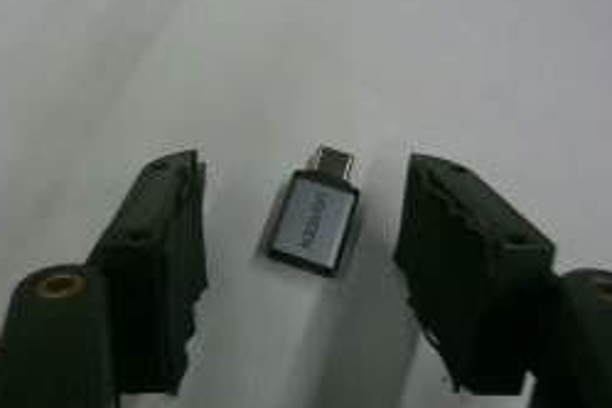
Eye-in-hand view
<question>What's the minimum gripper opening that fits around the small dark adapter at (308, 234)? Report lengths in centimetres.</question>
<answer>About 1.3 centimetres, judging by the image.</answer>
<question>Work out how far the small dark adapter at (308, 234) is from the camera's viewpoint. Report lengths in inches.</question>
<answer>Approximately 4.1 inches.</answer>
